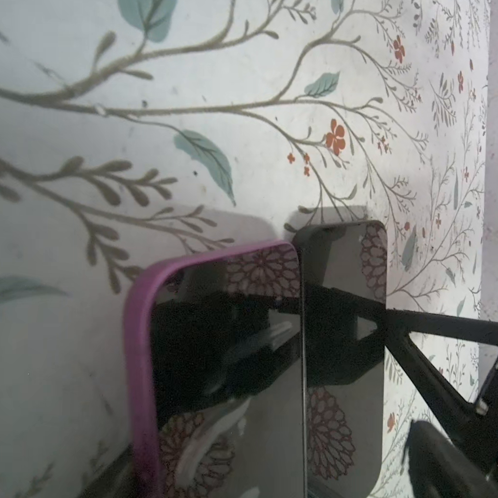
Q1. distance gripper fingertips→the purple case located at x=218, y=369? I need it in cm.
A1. 2.9 cm

